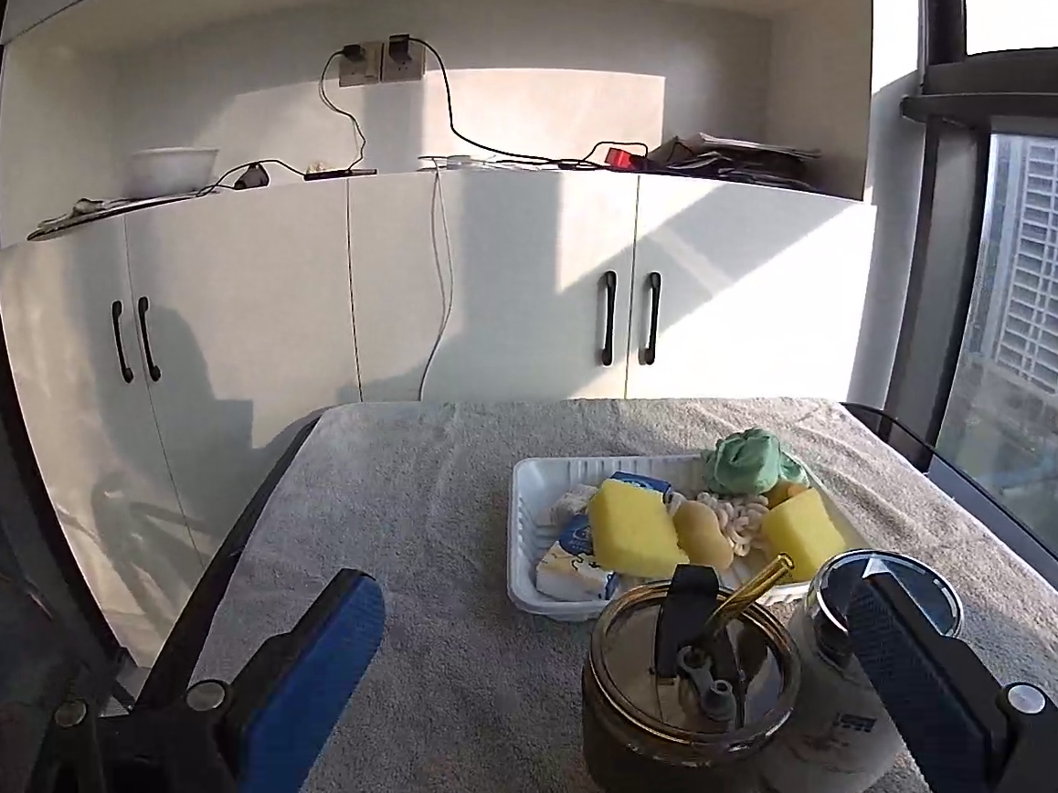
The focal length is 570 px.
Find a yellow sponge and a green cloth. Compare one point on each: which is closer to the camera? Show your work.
Yellow sponge: pixel (634, 539), depth ≈ 37.6 cm
Green cloth: pixel (745, 464), depth ≈ 45.3 cm
Compare the depths: 37.6 < 45.3
Closer to the camera: yellow sponge
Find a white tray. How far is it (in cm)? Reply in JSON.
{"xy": [537, 481], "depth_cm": 49.1}
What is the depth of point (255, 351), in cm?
69.0
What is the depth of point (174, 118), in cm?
81.3
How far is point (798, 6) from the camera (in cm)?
85.7
